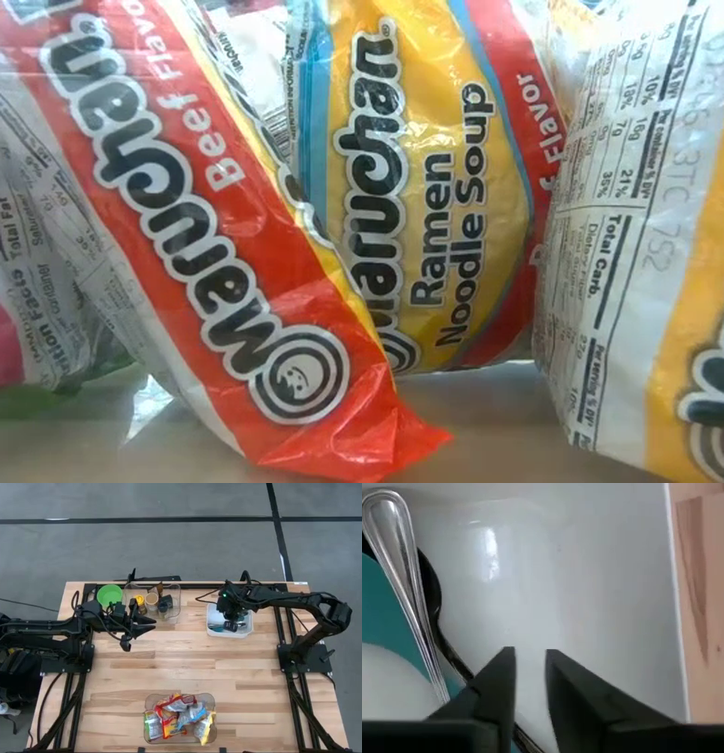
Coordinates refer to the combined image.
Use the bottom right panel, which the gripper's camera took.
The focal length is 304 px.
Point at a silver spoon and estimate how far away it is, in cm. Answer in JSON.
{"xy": [396, 543], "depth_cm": 14.5}
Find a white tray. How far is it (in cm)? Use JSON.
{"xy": [606, 580], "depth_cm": 17.8}
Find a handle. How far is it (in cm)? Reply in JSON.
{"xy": [522, 740], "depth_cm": 14.1}
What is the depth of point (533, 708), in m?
0.168
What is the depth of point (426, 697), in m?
0.162
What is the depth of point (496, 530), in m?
0.165
